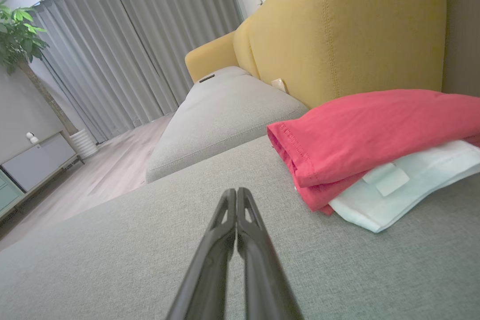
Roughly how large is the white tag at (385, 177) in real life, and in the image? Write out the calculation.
Real span: about 2.4 cm
Edges: (378, 167), (394, 190)
Span in the image = sqrt((394 - 378)^2 + (190 - 167)^2) = 28 px
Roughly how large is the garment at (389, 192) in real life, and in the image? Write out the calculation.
Real span: about 11.4 cm
Edges: (345, 219), (472, 145)
Span in the image = sqrt((472 - 345)^2 + (219 - 145)^2) = 147 px
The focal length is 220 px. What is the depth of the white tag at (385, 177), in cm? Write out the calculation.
Depth = focal length * real span / span in the image = 220 * 2.4 / 28 = 18.9 cm
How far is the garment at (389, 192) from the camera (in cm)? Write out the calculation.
Depth = focal length * real span / span in the image = 220 * 11.4 / 147 = 17.1 cm
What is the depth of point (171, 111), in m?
3.751
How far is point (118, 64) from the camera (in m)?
3.344
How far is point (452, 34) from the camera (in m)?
0.480
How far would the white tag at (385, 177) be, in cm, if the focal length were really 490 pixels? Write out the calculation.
Depth = focal length * real span / span in the image = 490 * 2.4 / 28 = 42.0 cm
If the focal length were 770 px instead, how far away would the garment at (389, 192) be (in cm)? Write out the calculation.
Depth = focal length * real span / span in the image = 770 * 11.4 / 147 = 59.7 cm
